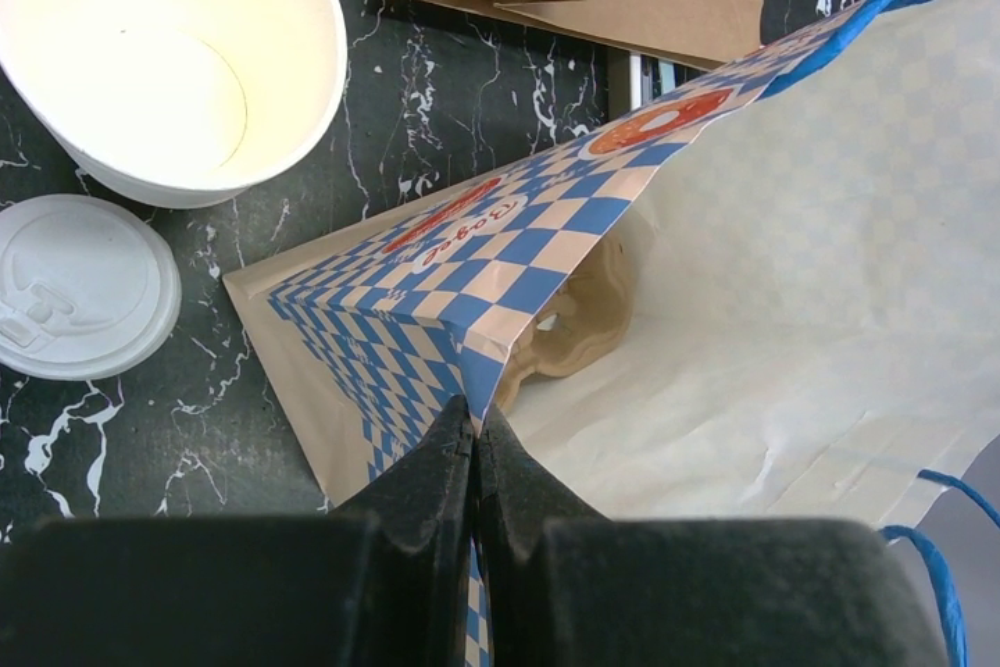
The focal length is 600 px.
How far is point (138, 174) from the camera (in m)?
0.159
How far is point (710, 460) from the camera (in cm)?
29.2
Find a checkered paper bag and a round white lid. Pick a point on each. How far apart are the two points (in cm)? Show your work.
Checkered paper bag: at (827, 361), depth ≈ 29.6 cm
Round white lid: at (67, 278), depth ≈ 28.0 cm
Offset across the image ≈ 36.9 cm
Depth offset = 29.6 - 28.0 = 1.6 cm
Distance = sqrt(offset across the image^2 + depth offset^2) = sqrt(36.9^2 + 1.6^2) = 36.9 cm
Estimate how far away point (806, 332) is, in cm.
31.3
